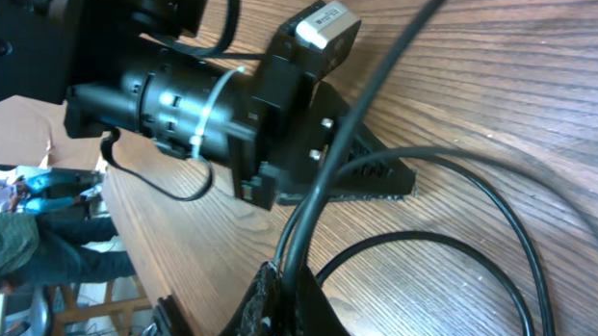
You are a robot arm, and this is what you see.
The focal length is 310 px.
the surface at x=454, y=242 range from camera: 20.4 centimeters
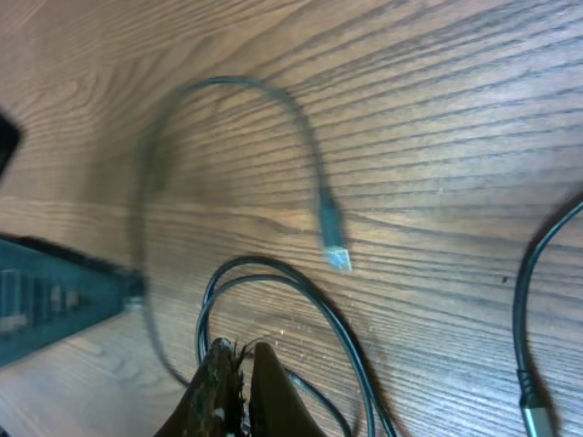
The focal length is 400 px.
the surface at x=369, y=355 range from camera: 23.6 centimeters
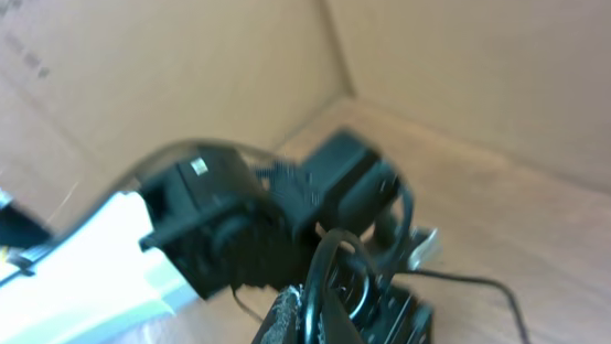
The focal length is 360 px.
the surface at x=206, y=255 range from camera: 19.2 centimeters
